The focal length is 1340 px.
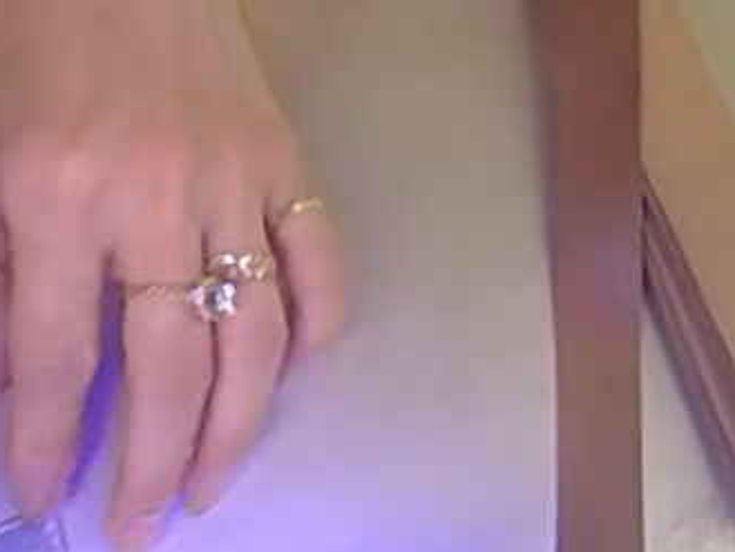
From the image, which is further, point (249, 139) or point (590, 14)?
point (590, 14)

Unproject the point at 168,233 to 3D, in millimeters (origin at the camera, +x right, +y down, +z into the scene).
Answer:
(-41, -9, 276)

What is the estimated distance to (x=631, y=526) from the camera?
30.6cm

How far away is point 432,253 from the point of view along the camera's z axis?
1.066 feet

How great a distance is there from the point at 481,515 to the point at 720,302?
73 millimetres

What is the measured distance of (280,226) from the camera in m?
0.295

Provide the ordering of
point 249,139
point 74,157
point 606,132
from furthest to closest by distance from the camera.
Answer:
1. point 606,132
2. point 249,139
3. point 74,157

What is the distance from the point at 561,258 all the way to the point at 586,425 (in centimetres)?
4.1

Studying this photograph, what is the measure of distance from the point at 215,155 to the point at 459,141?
0.243 feet

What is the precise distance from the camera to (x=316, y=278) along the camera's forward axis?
295mm

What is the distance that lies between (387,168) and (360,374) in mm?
53

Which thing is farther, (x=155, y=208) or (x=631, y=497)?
(x=631, y=497)

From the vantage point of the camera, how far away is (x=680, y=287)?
0.314m

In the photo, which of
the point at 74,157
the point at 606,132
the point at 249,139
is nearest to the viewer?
the point at 74,157

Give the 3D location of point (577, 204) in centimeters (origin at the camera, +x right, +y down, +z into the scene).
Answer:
(5.1, -1.7, 32.4)

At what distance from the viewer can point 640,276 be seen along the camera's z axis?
320 millimetres

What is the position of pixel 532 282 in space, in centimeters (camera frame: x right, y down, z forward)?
(4.0, 0.2, 32.2)

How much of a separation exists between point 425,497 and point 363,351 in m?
0.037

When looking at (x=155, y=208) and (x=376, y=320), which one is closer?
(x=155, y=208)

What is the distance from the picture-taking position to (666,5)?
1.071ft

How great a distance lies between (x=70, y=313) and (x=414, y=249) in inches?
3.53

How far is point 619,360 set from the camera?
31.7 centimetres

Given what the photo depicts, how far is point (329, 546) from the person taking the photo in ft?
1.005
